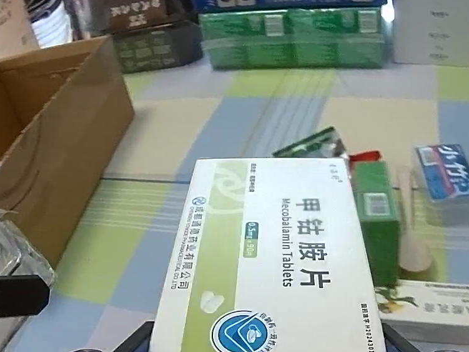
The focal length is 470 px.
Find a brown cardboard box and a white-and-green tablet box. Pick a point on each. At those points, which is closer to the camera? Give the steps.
Brown cardboard box: pixel (25, 140), depth ~ 38.7 cm
White-and-green tablet box: pixel (268, 321), depth ~ 12.1 cm
Depths: 12.1 < 38.7
Closer: white-and-green tablet box
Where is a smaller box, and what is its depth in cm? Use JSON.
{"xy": [421, 310], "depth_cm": 32.1}
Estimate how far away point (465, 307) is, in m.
0.316
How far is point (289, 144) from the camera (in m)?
0.531
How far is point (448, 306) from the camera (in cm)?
31.9
